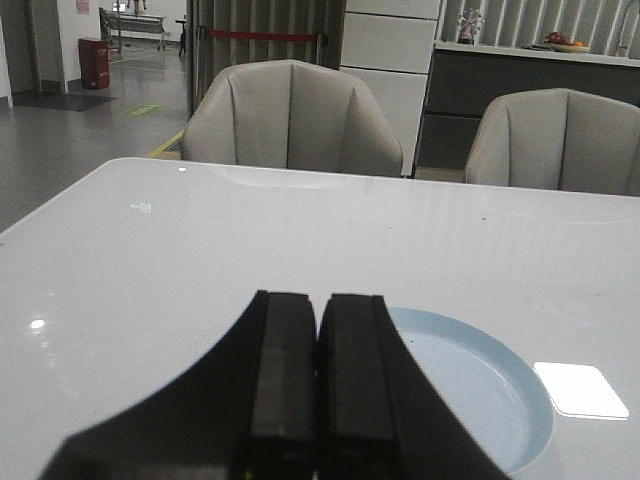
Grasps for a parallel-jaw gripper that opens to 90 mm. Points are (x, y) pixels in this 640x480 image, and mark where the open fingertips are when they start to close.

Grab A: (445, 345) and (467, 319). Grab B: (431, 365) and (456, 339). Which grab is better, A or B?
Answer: A

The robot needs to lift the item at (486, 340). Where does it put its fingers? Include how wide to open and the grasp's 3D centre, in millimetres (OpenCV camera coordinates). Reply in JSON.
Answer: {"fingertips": [[438, 343], [461, 317]], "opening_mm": 54, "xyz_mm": [118, 102, 450]}

